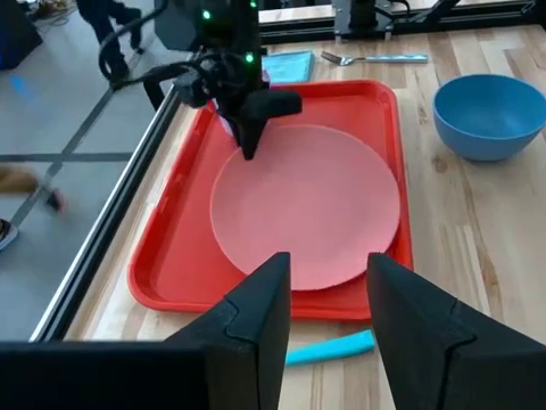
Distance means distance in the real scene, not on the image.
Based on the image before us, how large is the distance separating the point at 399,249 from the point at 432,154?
0.189 metres

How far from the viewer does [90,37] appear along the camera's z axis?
3.279 m

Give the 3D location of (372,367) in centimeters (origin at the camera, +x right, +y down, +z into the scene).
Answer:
(10.2, 16.6, 36.8)

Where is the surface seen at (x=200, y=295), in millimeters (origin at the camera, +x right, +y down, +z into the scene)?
(-88, 111, 458)

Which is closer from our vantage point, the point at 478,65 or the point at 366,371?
the point at 366,371

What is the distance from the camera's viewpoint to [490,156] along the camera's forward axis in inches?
18.70

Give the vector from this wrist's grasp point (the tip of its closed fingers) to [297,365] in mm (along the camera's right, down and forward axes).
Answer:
(8, 148, 274)

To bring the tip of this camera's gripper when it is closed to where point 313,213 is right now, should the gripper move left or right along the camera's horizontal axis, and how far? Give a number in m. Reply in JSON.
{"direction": "right", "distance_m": 0.037}

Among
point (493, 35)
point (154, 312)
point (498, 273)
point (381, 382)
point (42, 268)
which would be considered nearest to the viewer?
point (381, 382)

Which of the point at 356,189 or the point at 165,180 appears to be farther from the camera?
the point at 165,180

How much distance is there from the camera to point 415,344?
0.073 meters

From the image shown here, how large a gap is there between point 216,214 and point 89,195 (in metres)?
1.696

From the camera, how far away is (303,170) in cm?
52.3

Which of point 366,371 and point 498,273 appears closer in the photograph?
point 366,371

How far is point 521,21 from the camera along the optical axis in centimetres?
71.7

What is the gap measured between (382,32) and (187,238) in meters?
0.599

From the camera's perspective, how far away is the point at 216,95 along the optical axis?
0.448 metres

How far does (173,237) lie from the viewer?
526mm

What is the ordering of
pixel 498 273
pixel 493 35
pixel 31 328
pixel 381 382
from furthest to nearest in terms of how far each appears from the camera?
1. pixel 31 328
2. pixel 493 35
3. pixel 498 273
4. pixel 381 382

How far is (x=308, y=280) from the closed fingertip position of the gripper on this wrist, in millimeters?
340

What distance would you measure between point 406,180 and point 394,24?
17.18 inches

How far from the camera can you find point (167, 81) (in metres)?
0.781

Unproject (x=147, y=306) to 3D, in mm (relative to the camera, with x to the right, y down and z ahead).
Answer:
(-148, 120, 445)

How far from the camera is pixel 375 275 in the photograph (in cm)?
9.6

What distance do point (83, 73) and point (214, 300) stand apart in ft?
9.741

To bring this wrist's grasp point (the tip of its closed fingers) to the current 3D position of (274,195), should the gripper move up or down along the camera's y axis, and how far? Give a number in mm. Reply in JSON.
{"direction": "up", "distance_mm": 33}

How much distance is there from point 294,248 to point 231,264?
83mm
